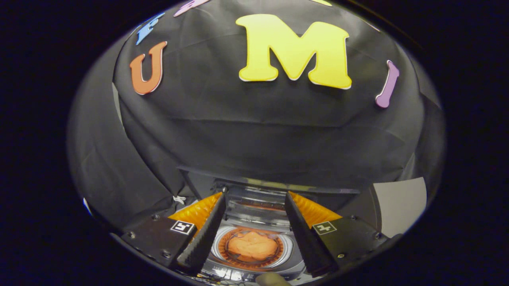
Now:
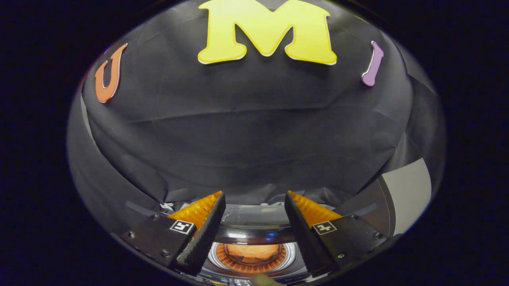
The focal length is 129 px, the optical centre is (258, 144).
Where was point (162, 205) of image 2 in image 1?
[175, 197]
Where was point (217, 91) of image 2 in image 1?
[251, 104]
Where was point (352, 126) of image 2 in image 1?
[364, 146]
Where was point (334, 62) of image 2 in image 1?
[349, 86]
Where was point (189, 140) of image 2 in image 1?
[219, 141]
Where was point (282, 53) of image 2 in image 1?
[305, 78]
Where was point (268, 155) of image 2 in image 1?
[285, 164]
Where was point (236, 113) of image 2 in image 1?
[264, 124]
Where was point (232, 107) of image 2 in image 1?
[262, 119]
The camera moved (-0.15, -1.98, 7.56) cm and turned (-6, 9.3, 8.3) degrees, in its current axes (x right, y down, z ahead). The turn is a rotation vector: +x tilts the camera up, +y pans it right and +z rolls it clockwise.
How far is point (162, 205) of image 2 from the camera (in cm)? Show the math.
Same point in image 1: (175, 197)
Lens distortion: too large to triangulate
Estimated depth ~ 70.4 cm
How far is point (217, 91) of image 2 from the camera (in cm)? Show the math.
Same point in image 1: (251, 104)
Lens distortion: too large to triangulate
Estimated depth ~ 30.9 cm
